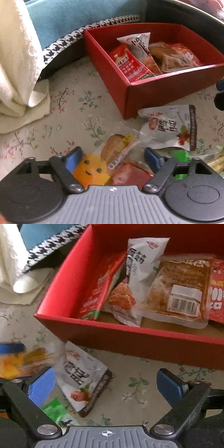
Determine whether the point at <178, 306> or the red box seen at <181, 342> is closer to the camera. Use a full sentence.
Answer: Looking at the point at <178, 306> and the red box seen at <181, 342>, the camera sits closer to the red box seen at <181, 342>.
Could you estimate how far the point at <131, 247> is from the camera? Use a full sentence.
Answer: In camera coordinates, the point at <131, 247> has a depth of 242 mm.
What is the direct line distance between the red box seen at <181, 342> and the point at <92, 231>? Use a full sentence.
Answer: The Euclidean distance from the red box seen at <181, 342> to the point at <92, 231> measures 237 mm.
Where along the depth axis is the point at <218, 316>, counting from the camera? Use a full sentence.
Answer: The depth of the point at <218, 316> is 209 mm.
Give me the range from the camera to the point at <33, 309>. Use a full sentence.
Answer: From where the picture was taken, the point at <33, 309> is about 329 mm away.
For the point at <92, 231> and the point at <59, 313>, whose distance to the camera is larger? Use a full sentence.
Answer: Between the point at <92, 231> and the point at <59, 313>, the more distant from the lens is the point at <92, 231>.
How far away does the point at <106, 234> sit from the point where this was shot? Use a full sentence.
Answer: Seen from the camera, the point at <106, 234> lies at a depth of 292 mm.
